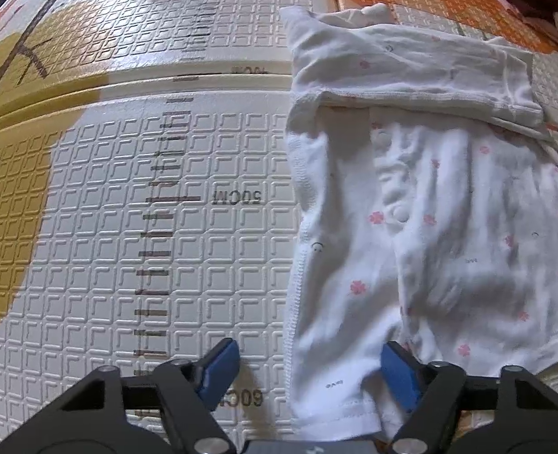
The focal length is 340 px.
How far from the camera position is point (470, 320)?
16.3 cm

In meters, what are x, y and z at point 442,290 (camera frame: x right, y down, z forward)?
(0.088, 0.033, 0.166)

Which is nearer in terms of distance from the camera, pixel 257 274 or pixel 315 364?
pixel 315 364

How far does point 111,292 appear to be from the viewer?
0.173 meters

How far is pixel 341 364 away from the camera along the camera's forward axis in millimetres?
155

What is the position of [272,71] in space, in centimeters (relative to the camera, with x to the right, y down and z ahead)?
(-0.7, -11.7, 23.7)

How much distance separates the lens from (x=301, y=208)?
0.188 metres

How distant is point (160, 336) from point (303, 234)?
0.308 ft

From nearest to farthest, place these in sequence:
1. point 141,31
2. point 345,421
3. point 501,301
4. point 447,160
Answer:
point 345,421 → point 501,301 → point 447,160 → point 141,31

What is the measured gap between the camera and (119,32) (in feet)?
0.836

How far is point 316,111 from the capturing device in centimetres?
20.3

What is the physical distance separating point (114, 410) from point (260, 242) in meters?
0.129

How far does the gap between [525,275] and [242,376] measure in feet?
0.621

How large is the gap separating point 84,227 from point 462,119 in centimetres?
26.8

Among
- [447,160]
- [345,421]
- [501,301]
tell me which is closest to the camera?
[345,421]

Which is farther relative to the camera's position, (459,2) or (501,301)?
(459,2)

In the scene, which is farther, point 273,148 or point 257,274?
point 273,148

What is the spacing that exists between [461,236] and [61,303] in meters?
0.242

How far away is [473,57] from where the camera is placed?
22.6 cm

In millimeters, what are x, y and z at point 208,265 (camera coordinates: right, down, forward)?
(-39, 20, 181)

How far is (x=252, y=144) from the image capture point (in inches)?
8.26

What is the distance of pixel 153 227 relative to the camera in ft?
0.614

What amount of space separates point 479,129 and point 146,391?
0.853 ft
